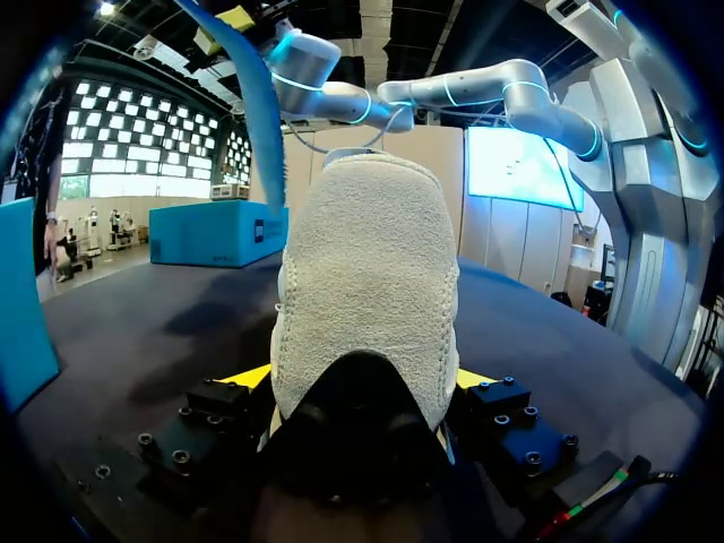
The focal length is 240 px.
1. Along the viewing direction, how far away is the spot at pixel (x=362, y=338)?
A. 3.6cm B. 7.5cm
B.
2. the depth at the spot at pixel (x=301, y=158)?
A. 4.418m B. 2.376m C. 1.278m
B.
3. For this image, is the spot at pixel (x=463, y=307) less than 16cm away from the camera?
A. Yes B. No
B.
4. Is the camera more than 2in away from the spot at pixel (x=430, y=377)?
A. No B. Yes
B.
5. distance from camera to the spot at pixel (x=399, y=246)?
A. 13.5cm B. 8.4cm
B.
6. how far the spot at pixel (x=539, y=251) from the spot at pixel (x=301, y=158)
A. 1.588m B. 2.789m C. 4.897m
B.
